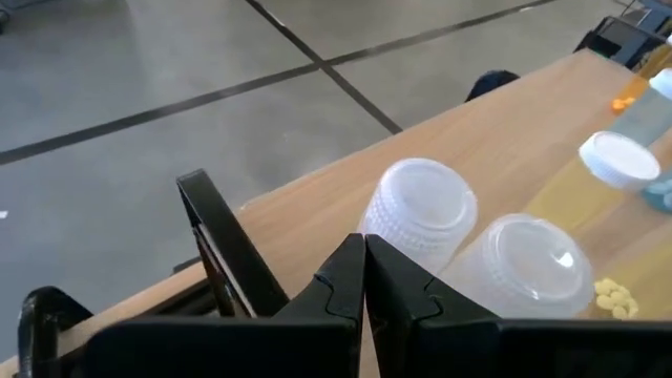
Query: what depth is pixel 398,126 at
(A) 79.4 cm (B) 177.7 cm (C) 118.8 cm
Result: B
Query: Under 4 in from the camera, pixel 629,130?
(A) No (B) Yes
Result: A
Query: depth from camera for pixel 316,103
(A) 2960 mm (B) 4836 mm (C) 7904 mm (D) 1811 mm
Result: D
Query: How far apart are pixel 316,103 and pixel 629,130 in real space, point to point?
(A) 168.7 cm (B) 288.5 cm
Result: A
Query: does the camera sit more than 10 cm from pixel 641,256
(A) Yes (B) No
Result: A
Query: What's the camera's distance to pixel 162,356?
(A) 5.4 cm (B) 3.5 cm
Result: B
